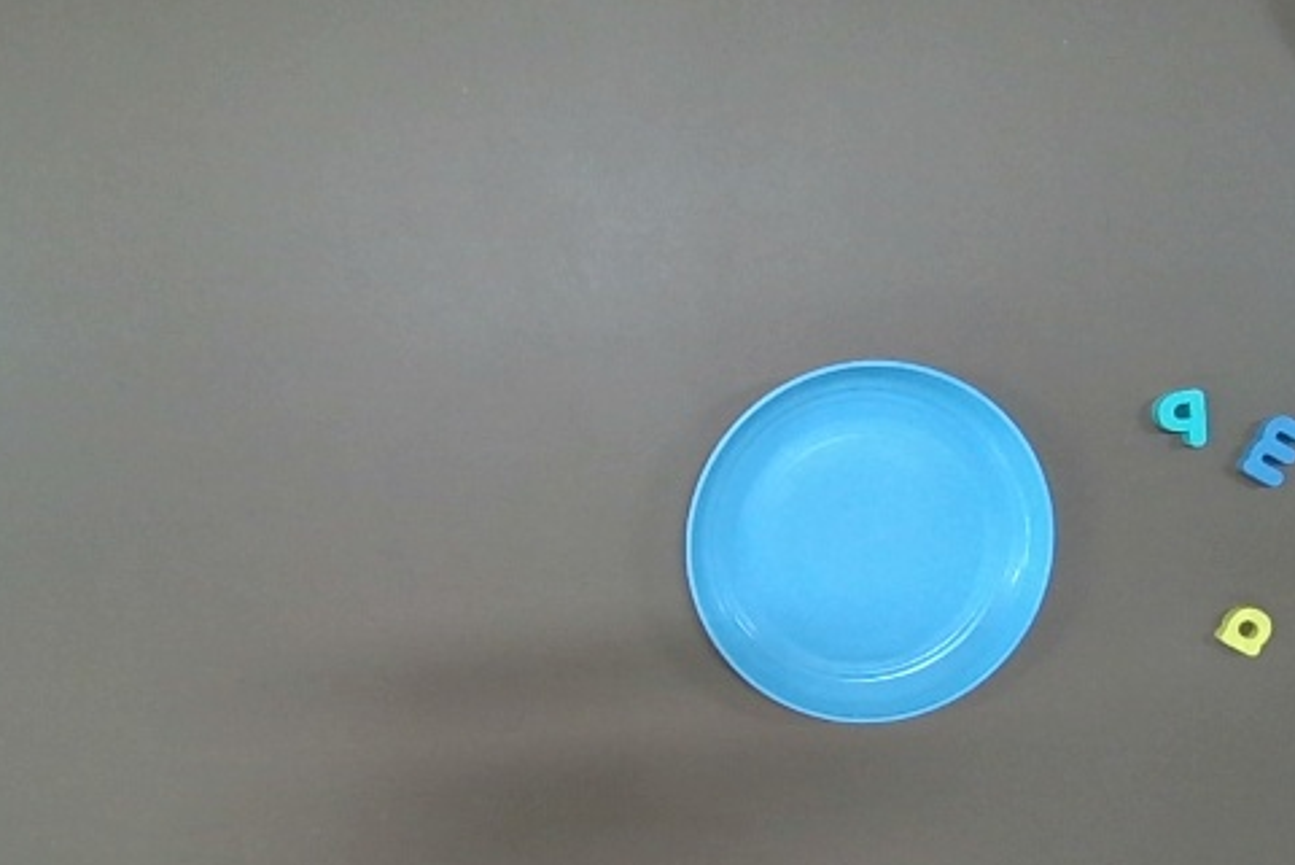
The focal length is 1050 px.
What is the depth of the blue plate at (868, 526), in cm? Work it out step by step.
Physical size ≈ 19.5 cm
Edge pixels: (687, 541), (1051, 541)
Size in the image = 1051 - 687 = 364 px
Depth = focal length · physical size / size in the image = 1050 · 19.5 / 364 = 56.2 cm
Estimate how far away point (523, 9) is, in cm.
54.5
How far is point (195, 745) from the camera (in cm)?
60.6
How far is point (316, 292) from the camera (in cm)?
56.9
